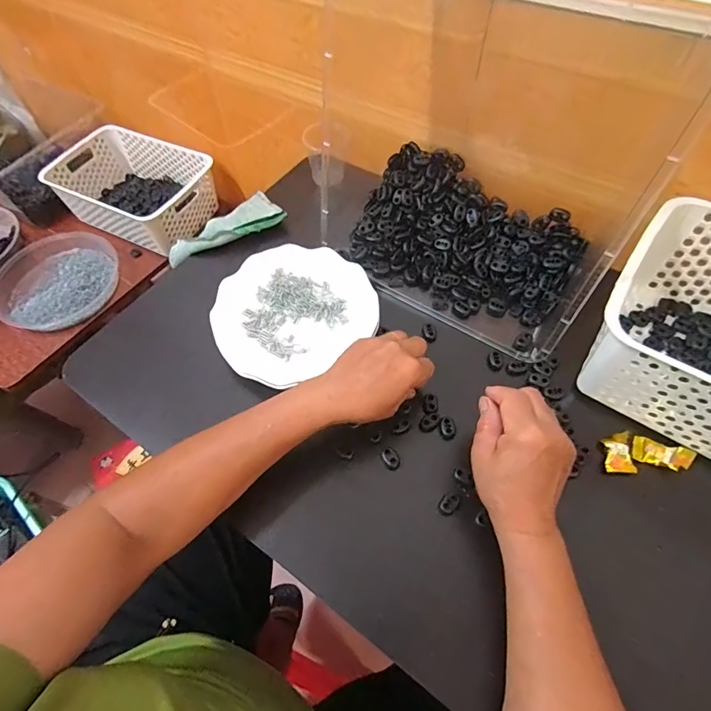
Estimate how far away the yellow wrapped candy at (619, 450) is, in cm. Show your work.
Edges: (619, 432), (619, 474)
Real size: about 4.0 cm
Size in the image = 474 - 432 = 42 px
Focal length: about 420 px
Depth = focal length * real size / size in the image = 420 * 4.0 / 42 = 40.0 cm
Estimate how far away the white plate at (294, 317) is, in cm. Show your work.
Edges: (209, 317), (379, 317)
Real size: about 19.9 cm
Size in the image = 379 - 209 = 170 px
Depth = focal length * real size / size in the image = 420 * 19.9 / 170 = 49.2 cm
